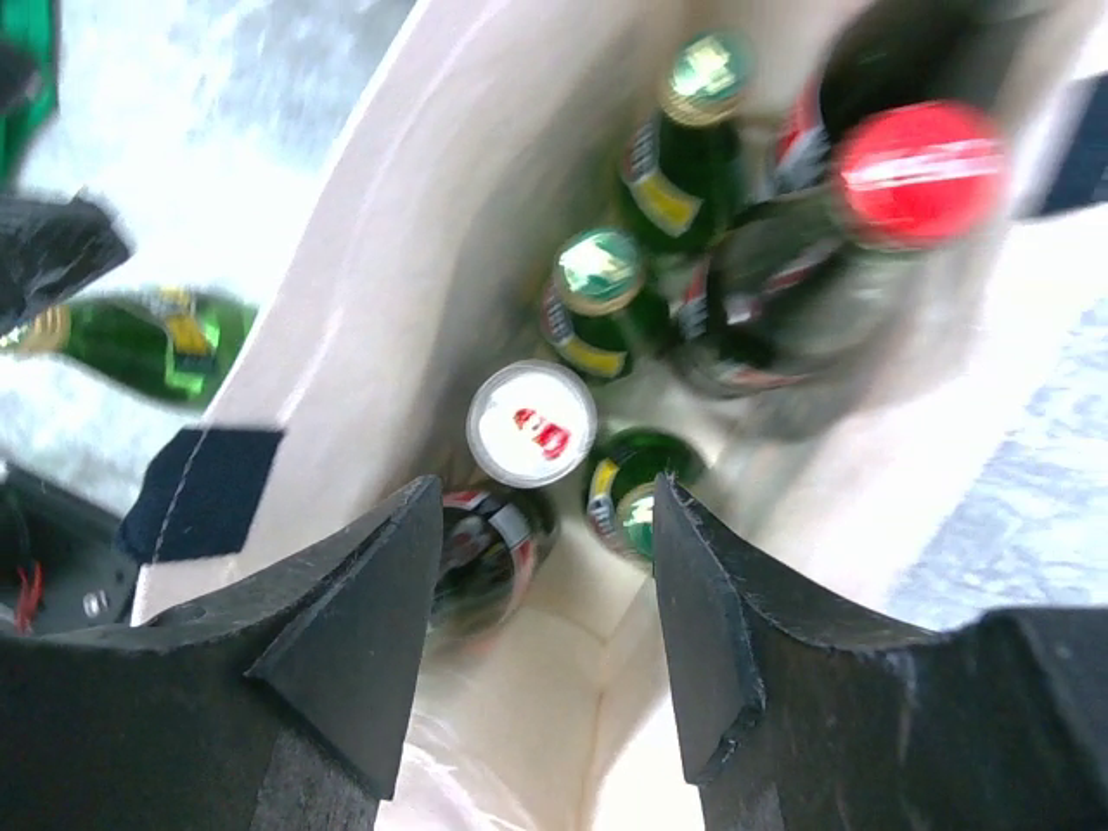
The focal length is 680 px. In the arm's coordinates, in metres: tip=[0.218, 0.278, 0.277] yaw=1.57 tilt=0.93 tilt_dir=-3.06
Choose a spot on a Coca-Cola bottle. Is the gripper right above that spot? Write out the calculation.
Coca-Cola bottle: pixel (902, 52)
Spot straight below the gripper: (595, 470)
Gap right in the image ≈ 0.097 m
Gap up in the image ≈ 0.124 m
Image right, in the arm's axes = (cos(yaw), sin(yaw)) = (cos(1.57), sin(1.57)) = (0.001, 1.000)
Image up, in the arm's axes = (-sin(yaw), cos(yaw)) = (-1.000, 0.001)
Move = gap right * image right + gap up * image up = 0.097 * (0.001, 1.000) + 0.124 * (-1.000, 0.001) = (-0.124, 0.097) m
New position = tip + move = (0.218, 0.278) + (-0.124, 0.097) = (0.094, 0.375) m
Distance to move = sqrt((-0.124)^2 + 0.097^2) = 0.157 m
Lined up (within 0.02 m)? 0.157 >= 0.02, so no
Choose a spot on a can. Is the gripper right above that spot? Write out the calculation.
Can: pixel (532, 414)
Spot straight below the gripper: (595, 470)
Gap right in the image ≈ -0.024 m
Gap up in the image ≈ 0.023 m
Image right, in the arm's axes = (cos(yaw), sin(yaw)) = (cos(1.57), sin(1.57)) = (0.001, 1.000)
Image up, in the arm's axes = (-sin(yaw), cos(yaw)) = (-1.000, 0.001)
Move = gap right * image right + gap up * image up = -0.024 * (0.001, 1.000) + 0.023 * (-1.000, 0.001) = (-0.023, -0.024) m
New position = tip + move = (0.218, 0.278) + (-0.023, -0.024) = (0.195, 0.254) m
Distance to move = sqrt((-0.023)^2 + (-0.024)^2) = 0.033 m
Lined up (within 0.02 m)? 0.033 >= 0.02, so no
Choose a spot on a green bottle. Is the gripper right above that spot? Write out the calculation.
Green bottle: pixel (167, 341)
Spot straight below the gripper: (595, 470)
Gap right in the image ≈ -0.196 m
Gap up in the image ≈ 0.058 m
Image right, in the arm's axes = (cos(yaw), sin(yaw)) = (cos(1.57), sin(1.57)) = (0.001, 1.000)
Image up, in the arm's axes = (-sin(yaw), cos(yaw)) = (-1.000, 0.001)
Move = gap right * image right + gap up * image up = -0.196 * (0.001, 1.000) + 0.058 * (-1.000, 0.001) = (-0.058, -0.196) m
New position = tip + move = (0.218, 0.278) + (-0.058, -0.196) = (0.160, 0.082) m
Distance to move = sqrt((-0.058)^2 + (-0.196)^2) = 0.204 m
Lined up (within 0.02 m)? 0.204 >= 0.02, so no
